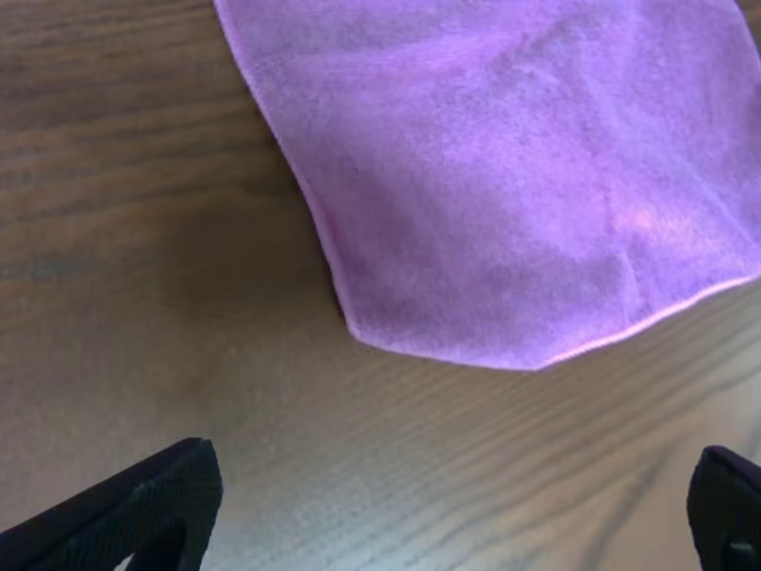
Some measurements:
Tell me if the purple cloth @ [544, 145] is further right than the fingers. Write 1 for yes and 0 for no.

1

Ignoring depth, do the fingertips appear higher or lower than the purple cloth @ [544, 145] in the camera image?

lower

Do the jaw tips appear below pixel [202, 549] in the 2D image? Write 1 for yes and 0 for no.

0

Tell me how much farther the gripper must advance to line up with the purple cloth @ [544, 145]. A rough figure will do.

approximately 7 in

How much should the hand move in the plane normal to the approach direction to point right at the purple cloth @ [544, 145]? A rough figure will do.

2 in right, 1 in up

